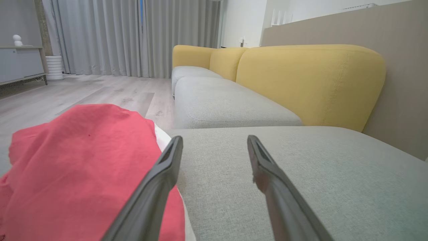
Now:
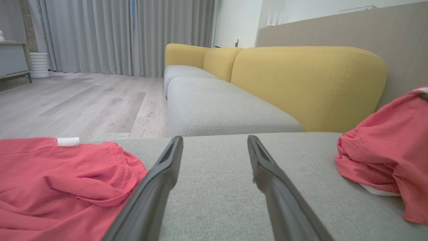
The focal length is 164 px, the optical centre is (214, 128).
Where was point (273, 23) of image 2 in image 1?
[278, 23]
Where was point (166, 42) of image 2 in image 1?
[173, 44]
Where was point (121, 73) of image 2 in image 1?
[130, 75]
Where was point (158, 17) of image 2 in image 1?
[166, 20]
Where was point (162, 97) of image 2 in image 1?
[169, 97]
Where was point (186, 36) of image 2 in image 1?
[192, 37]
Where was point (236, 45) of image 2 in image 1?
[241, 45]
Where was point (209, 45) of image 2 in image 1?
[215, 46]
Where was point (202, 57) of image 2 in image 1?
[208, 57]
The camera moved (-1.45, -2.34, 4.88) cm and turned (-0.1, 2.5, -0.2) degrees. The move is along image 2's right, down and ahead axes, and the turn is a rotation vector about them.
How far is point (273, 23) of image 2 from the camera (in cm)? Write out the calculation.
Match in image 1: (278, 23)
Lens distortion: small
Without the rotation = (278, 23) rotated by (0.1, -2.5, 0.2) degrees = (270, 24)
Disparity in x = 270 − 273 = -3 px, too small to triangulate
Depth ≈ 168.0 cm
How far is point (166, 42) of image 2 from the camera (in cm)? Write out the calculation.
Match in image 1: (173, 44)
Lens distortion: small
Without the rotation = (173, 44) rotated by (0.1, -2.5, 0.2) degrees = (166, 42)
Disparity in x = 166 − 166 = 0 px, too small to triangulate
Depth ≈ 313.2 cm
